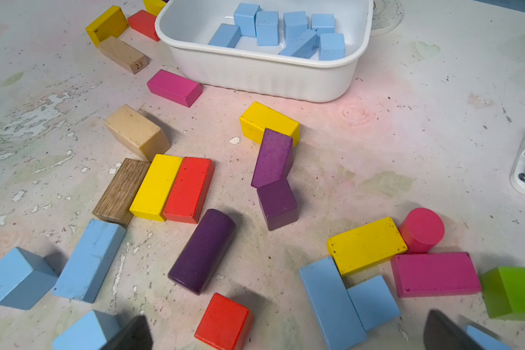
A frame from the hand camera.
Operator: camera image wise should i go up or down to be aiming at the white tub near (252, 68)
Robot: It's up.
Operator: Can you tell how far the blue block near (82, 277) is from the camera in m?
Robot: Roughly 0.232 m from the viewpoint.
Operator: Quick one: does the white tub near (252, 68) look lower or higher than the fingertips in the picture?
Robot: The white tub near (252, 68) is higher in the picture.
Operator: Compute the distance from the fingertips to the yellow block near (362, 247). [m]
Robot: approx 0.158 m
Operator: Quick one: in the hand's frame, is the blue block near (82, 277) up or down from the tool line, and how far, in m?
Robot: Move the gripper 0.094 m down.
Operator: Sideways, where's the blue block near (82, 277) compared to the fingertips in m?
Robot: Estimate: 0.162 m left.
